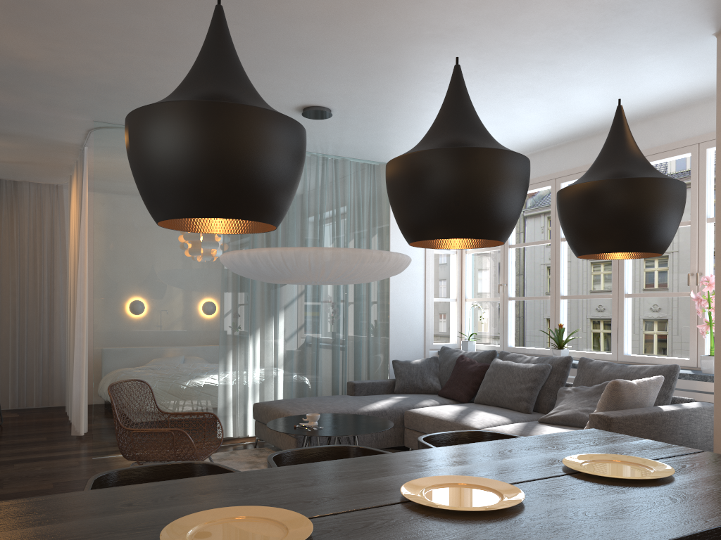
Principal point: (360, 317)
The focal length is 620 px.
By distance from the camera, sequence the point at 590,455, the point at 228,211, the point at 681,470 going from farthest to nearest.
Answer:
the point at 590,455 → the point at 681,470 → the point at 228,211

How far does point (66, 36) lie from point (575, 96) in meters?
3.37

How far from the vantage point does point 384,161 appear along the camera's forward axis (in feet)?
21.1

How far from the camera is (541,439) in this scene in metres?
2.64

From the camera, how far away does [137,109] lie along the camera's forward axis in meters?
1.30

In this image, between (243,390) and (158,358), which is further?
(243,390)

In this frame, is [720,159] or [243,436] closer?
[720,159]

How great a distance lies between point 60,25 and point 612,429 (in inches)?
149

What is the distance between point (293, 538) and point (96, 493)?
0.73 m

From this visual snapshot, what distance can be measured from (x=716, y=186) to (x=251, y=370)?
13.1 ft

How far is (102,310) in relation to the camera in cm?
516

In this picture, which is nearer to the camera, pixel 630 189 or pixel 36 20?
pixel 630 189

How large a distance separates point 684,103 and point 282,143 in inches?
171

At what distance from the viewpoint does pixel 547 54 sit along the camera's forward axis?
3771mm

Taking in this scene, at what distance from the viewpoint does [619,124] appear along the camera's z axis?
211cm

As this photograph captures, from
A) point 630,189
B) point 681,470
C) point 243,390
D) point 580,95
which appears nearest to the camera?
point 630,189

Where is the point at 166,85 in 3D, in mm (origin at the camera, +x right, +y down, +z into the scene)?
(-1346, -1607, 4319)

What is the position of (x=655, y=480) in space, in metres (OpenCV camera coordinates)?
(0.94, 0.53, 2.00)

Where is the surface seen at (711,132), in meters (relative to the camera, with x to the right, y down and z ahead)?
(2.52, -1.33, 4.47)

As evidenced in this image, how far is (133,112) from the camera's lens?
1316 mm

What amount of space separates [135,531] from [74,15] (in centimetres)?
295

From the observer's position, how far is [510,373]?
16.9 ft

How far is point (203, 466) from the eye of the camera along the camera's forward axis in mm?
2238
